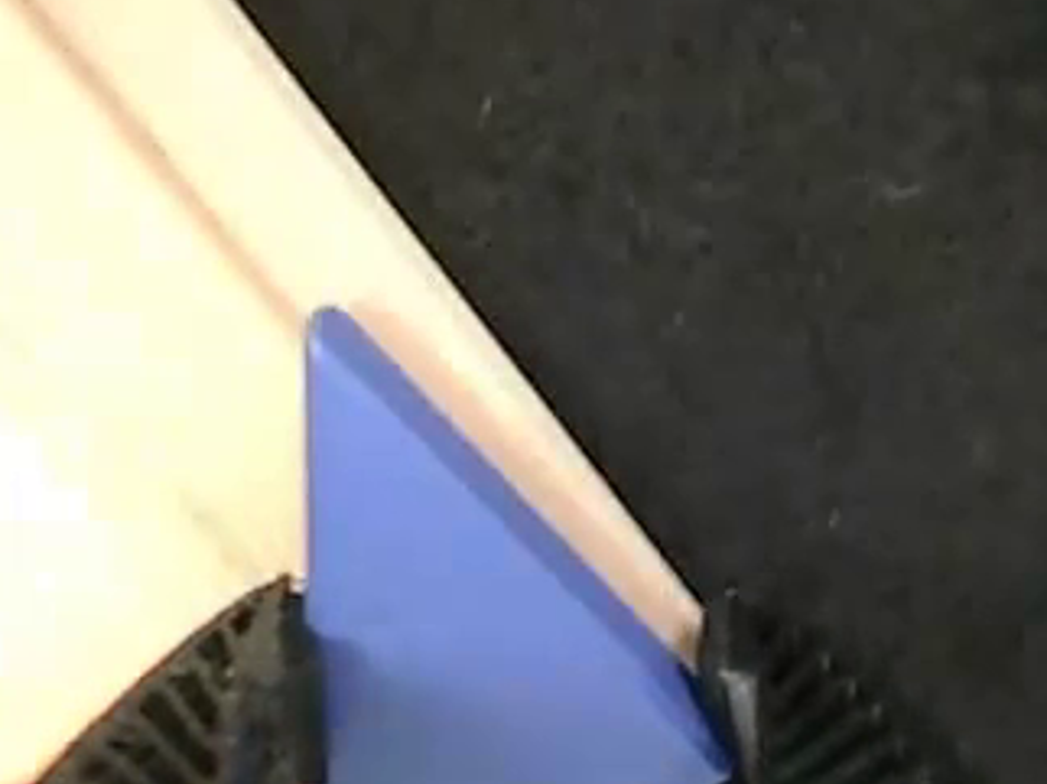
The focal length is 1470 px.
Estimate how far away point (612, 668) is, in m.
0.121
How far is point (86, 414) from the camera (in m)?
0.124
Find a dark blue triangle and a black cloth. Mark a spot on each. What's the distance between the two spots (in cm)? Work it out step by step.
Dark blue triangle: at (515, 730), depth: about 12.3 cm
Black cloth: at (999, 135), depth: about 12.2 cm
Difference in the image plane: about 6.4 cm
Depth difference = 12.3 - 12.2 = 0.1 cm
Distance = sqrt(difference in the image plane^2 + depth difference^2) = sqrt(6.4^2 + 0.1^2) = 6.4 cm
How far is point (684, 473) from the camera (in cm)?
13.1
